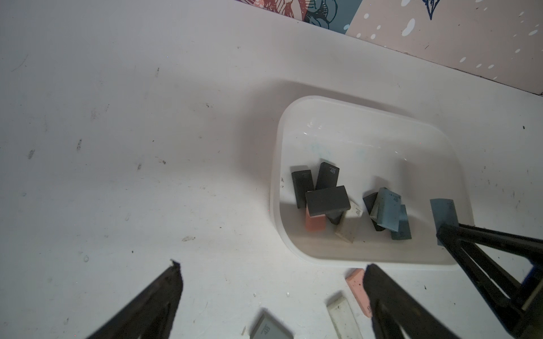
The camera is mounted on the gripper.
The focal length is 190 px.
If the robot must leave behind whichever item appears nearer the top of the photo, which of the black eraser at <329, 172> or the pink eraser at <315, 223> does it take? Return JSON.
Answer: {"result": "the pink eraser"}
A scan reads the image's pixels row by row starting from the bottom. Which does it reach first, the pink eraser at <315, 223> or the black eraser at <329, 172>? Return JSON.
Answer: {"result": "the pink eraser"}
